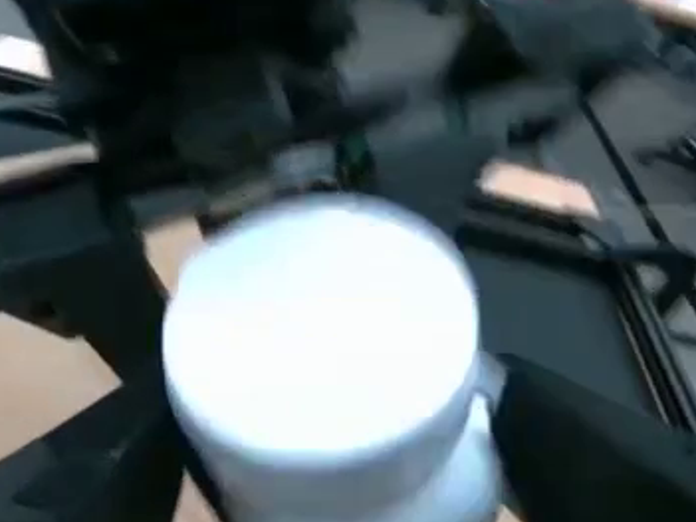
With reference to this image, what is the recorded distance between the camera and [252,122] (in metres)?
0.133

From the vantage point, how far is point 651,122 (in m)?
3.471

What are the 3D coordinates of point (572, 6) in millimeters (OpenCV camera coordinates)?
(46, -53, 139)

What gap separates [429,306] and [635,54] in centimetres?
8.8

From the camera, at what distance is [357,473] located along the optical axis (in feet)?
0.249

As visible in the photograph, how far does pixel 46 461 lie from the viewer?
6.5 centimetres

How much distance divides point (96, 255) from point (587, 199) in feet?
2.517

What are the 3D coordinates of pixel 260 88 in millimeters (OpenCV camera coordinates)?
(-18, -35, 131)

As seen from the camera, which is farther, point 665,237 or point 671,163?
point 671,163

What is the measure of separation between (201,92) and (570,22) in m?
0.077

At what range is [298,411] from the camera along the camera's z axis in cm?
7.6

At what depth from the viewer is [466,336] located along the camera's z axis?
0.267ft

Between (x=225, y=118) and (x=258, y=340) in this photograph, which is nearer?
(x=258, y=340)

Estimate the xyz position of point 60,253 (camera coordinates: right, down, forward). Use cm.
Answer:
(-5.3, -0.1, 11.4)

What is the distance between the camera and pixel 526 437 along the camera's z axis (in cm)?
9.6

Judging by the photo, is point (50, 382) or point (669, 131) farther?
point (669, 131)

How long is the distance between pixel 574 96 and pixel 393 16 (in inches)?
148.79

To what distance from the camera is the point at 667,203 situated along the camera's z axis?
2863 mm

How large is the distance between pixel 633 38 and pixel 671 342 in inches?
20.47

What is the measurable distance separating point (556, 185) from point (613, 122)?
283.0 cm

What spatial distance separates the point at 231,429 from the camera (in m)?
0.075

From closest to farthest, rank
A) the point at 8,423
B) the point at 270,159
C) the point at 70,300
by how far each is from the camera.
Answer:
the point at 70,300, the point at 270,159, the point at 8,423

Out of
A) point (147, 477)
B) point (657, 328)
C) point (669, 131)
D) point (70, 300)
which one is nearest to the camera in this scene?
point (147, 477)
